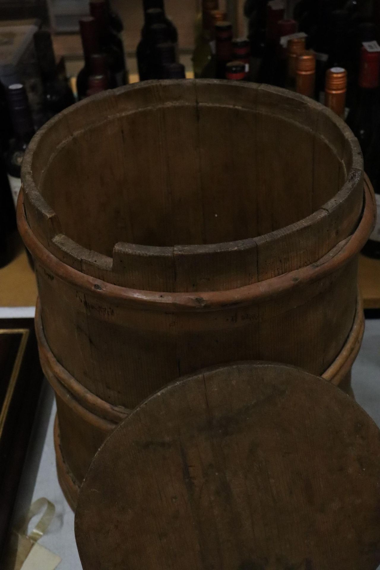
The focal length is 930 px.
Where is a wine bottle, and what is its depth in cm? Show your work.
Pixel: (20, 134)
Edges: (14, 204), (20, 83)
Size in pixels = √((20 - 14)² + (204 - 83)²) = 121 px
True size ≈ 16.2 cm
Distance from the camera = focal length · true size / size in pixels = 930 · 16.2 / 121 = 124.5 cm
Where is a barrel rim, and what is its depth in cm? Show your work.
Pixel: (202, 299)
Edges: (51, 276), (359, 250)
Size in pixels = √((359 - 51)² + (276 - 250)²) = 309 px
True size ≈ 28.1 cm
Distance from the camera = focal length · true size / size in pixels = 930 · 28.1 / 309 = 84.6 cm
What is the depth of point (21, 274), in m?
1.370
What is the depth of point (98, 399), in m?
0.946
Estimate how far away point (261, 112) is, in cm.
105.4
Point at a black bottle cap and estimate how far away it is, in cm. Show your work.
Pixel: (20, 110)
Edges: (14, 83), (25, 135)
Size in pixels = √((25 - 14)² + (135 - 83)²) = 53 px
True size ≈ 7.0 cm
Distance from the camera = focal length · true size / size in pixels = 930 · 7.0 / 53 = 122.8 cm
